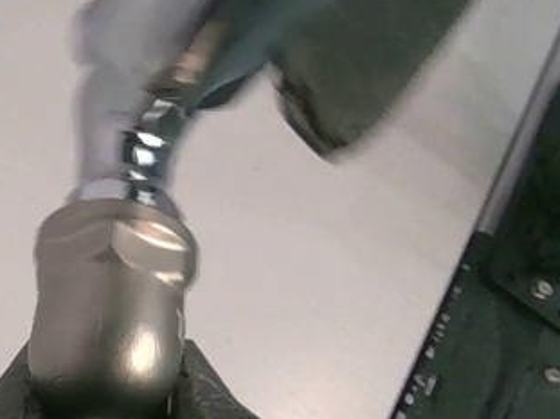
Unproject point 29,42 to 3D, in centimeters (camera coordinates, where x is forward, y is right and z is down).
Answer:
(44.1, -14.6, -9.9)

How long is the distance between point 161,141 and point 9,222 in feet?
0.969

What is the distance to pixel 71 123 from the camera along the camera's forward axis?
0.431m

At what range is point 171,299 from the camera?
0.371ft

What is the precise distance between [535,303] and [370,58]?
16.54 inches

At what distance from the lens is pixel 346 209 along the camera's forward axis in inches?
19.46

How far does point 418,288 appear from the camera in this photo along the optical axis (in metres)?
0.494

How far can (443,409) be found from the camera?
46.4 cm

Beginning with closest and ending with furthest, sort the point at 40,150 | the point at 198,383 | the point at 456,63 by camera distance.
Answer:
the point at 198,383 → the point at 40,150 → the point at 456,63

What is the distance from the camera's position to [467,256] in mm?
520

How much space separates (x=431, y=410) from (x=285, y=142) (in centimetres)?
18.0

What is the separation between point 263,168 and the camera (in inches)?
18.86

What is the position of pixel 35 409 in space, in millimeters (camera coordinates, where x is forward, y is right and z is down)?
(102, -34, 28)

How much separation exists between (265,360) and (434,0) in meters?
0.311

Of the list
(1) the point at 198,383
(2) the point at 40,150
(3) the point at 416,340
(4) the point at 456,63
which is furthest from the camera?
(4) the point at 456,63

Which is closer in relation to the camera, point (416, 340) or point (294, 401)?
point (294, 401)

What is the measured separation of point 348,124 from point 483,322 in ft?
1.317

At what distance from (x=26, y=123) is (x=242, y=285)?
15.2 cm

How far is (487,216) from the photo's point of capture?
1.774 ft

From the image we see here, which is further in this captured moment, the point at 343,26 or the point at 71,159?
the point at 71,159

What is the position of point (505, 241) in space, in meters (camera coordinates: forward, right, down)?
(0.527, 0.138, 0.022)

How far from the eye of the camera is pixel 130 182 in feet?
0.393

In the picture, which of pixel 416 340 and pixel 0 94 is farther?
pixel 416 340
